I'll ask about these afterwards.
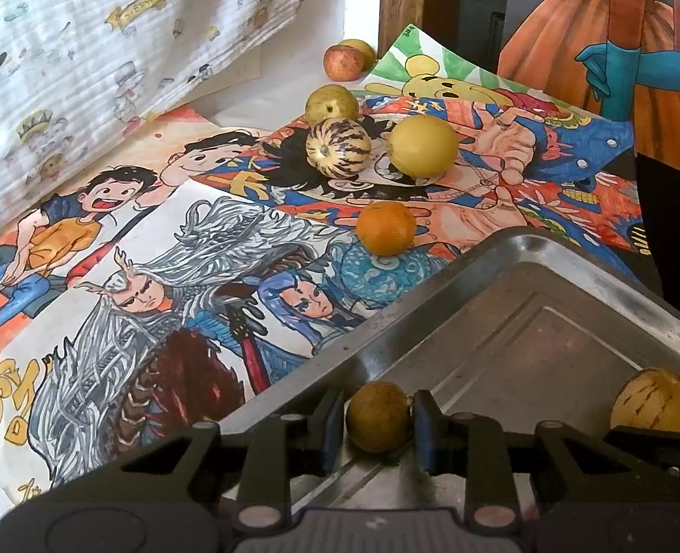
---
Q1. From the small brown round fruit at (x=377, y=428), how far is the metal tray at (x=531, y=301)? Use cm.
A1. 13.1 centimetres

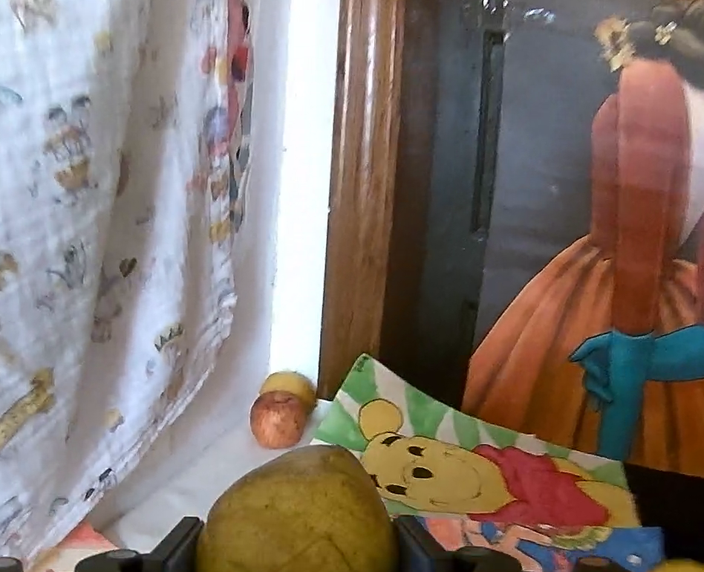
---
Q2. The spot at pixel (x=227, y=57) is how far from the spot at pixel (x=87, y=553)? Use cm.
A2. 47.3 centimetres

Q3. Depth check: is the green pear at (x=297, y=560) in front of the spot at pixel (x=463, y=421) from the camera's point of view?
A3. yep

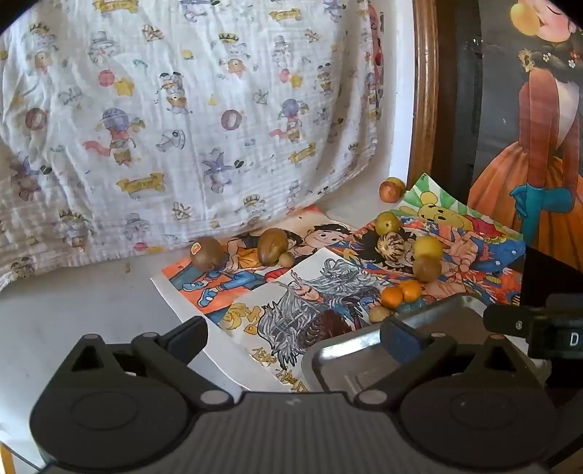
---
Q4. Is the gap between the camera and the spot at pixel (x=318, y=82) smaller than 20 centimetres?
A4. nope

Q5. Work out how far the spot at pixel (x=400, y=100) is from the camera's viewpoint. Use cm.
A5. 70.1 centimetres

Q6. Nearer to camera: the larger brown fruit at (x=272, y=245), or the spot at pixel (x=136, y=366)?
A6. the spot at pixel (x=136, y=366)

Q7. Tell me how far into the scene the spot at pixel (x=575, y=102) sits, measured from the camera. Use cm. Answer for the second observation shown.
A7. 75.1 centimetres

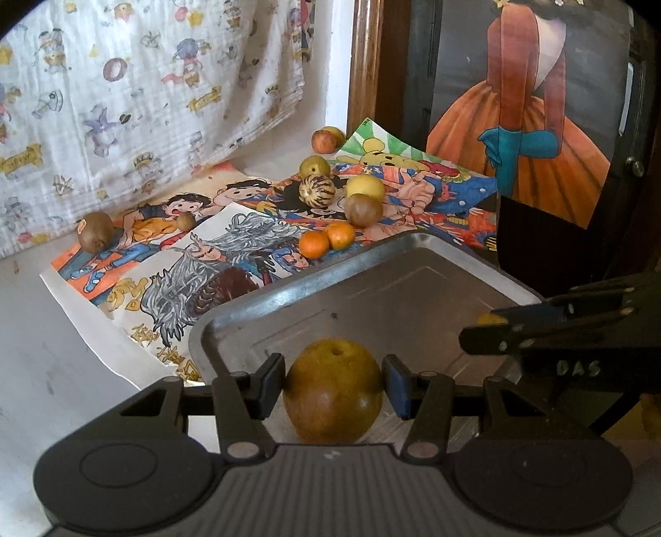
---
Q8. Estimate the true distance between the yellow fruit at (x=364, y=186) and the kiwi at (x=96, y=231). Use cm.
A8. 37.8 centimetres

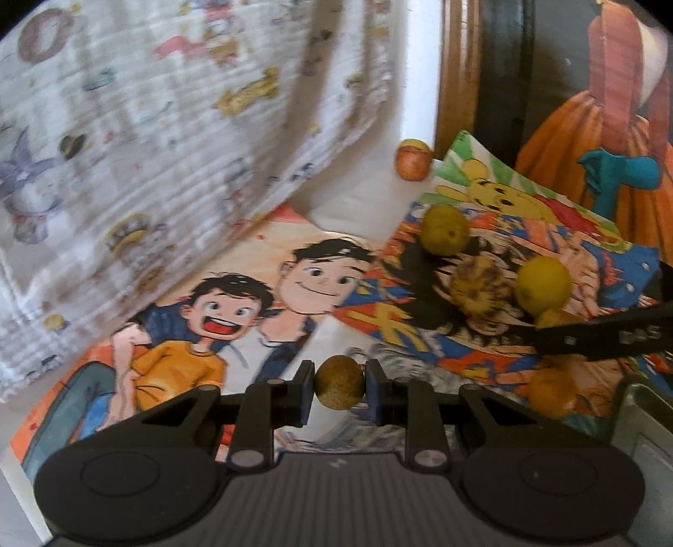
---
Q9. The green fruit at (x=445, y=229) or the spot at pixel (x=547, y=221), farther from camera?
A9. the spot at pixel (x=547, y=221)

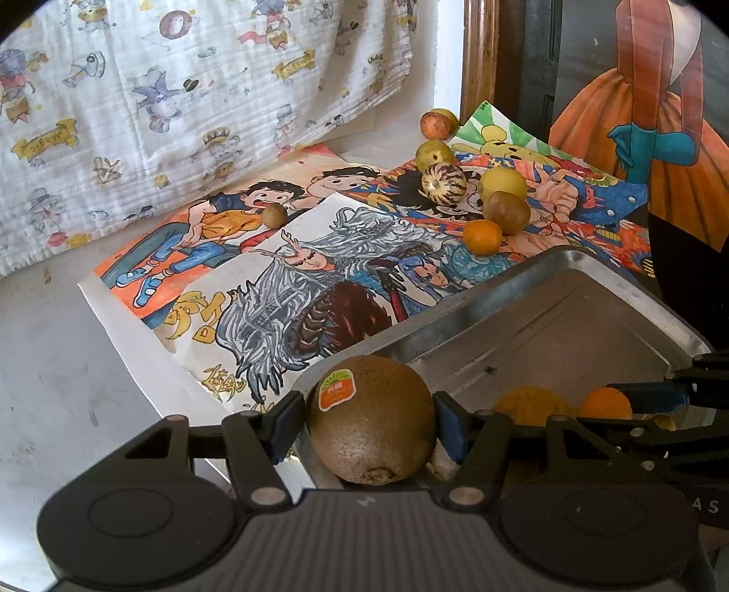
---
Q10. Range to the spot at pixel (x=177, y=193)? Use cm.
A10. 31.9 centimetres

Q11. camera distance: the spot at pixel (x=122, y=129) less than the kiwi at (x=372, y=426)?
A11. nope

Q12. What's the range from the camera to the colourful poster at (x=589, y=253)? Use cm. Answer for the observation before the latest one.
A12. 29.7 centimetres

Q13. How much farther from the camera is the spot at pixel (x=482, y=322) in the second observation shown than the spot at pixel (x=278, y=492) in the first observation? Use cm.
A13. 78.9 centimetres

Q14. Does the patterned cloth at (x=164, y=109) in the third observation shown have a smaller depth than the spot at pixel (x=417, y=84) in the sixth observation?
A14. yep

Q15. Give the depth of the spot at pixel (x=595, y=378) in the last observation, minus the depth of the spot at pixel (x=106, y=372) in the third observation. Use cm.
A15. 13.1 centimetres

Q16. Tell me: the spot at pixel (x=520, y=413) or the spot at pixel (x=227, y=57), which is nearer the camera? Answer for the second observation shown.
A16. the spot at pixel (x=227, y=57)

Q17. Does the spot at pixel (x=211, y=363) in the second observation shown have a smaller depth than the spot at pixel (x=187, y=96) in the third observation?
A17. nope

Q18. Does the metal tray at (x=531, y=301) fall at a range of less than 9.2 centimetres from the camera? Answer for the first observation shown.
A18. nope

